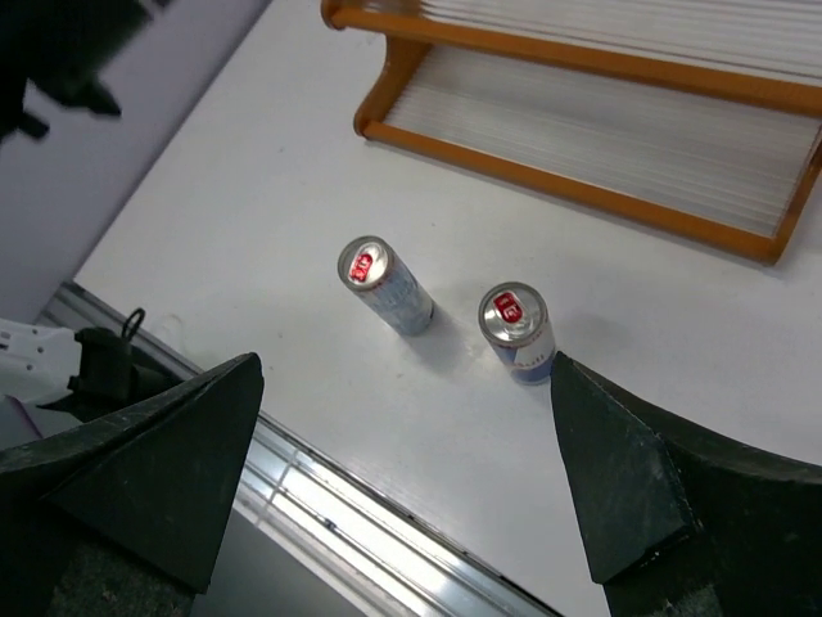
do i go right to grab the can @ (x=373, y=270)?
No
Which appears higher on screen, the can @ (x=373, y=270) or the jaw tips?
The can @ (x=373, y=270)
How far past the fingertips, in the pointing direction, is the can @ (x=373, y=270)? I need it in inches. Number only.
8.6
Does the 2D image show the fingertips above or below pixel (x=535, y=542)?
Above
